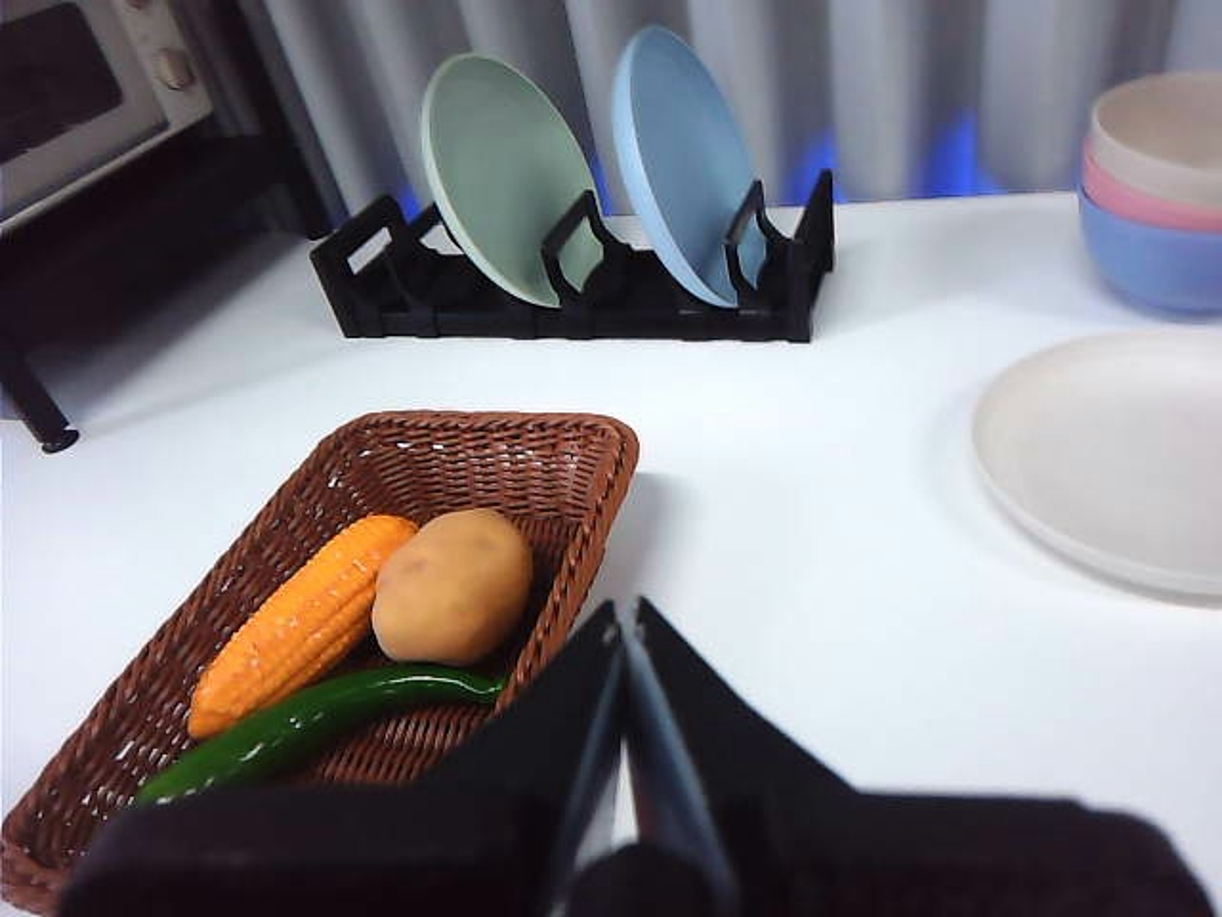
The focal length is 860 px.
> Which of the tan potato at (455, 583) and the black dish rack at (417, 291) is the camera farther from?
the black dish rack
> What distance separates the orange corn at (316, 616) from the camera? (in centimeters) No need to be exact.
about 40 centimeters
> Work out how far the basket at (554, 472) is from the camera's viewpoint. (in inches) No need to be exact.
about 19 inches
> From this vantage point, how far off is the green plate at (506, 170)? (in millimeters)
about 675 millimeters
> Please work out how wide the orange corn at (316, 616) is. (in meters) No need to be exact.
about 0.04 meters
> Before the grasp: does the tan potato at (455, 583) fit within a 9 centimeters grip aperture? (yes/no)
yes
